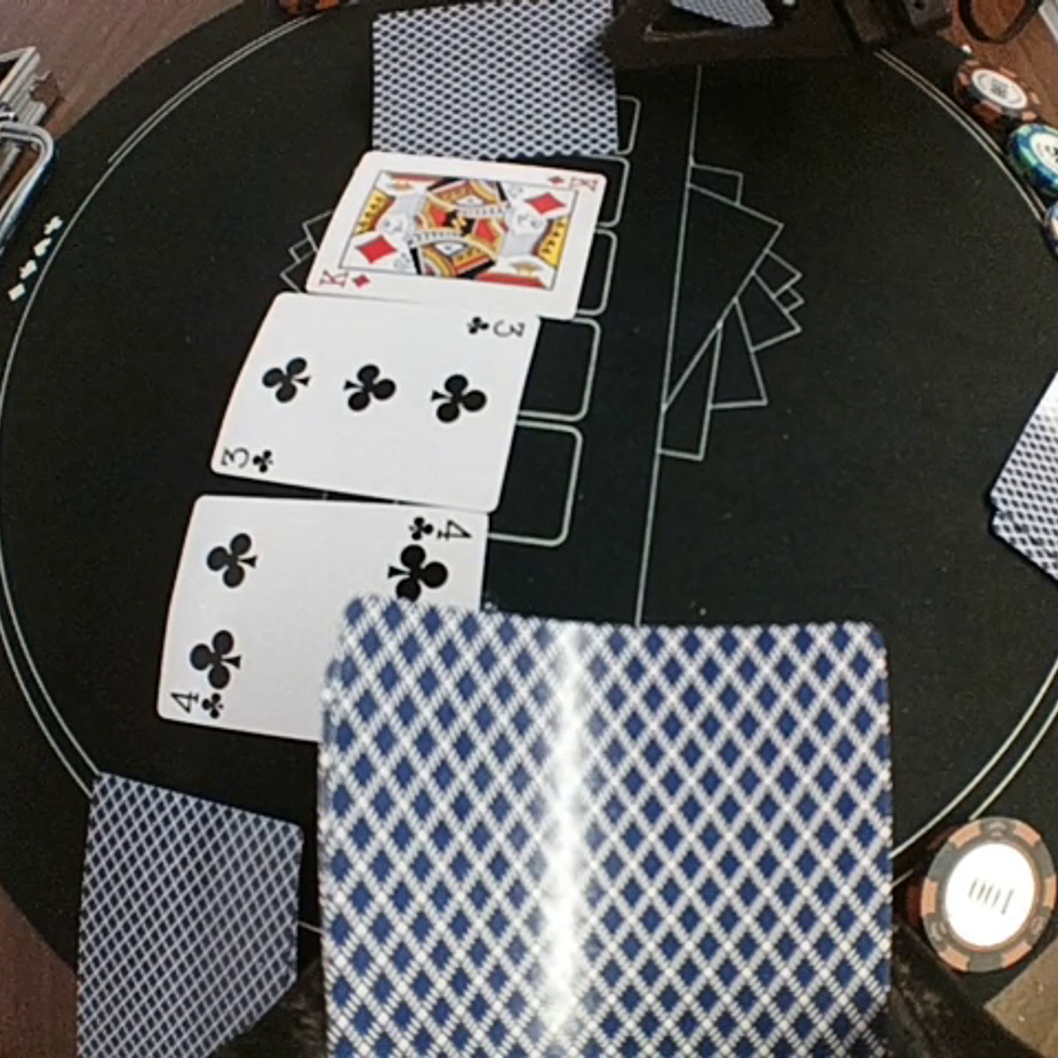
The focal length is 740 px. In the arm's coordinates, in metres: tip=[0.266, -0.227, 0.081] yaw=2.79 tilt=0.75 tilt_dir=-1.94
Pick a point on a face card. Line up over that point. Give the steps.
Face card: pixel (486, 236)
Going straight down, the gripper lands at: (629, 935)
Error right in the picture: about -0.043 m
Error up in the picture: about 0.181 m
Picture right, in the arm's axes = (cos(yaw), sin(yaw)) = (cos(2.79), sin(2.79)) = (-0.939, 0.344)
Picture up, in the arm's axes = (-sin(yaw), cos(yaw)) = (-0.344, -0.939)
Move = error right * picture right + error up * picture up = -0.043 * (-0.939, 0.344) + 0.181 * (-0.344, -0.939) = (-0.022, -0.185) m
New position = tip + move = (0.266, -0.227) + (-0.022, -0.185) = (0.244, -0.412) m
Distance to move = sqrt((-0.022)^2 + (-0.185)^2) = 0.186 m
Lined up before moving (within 0.02 m)? 0.186 >= 0.02, so no
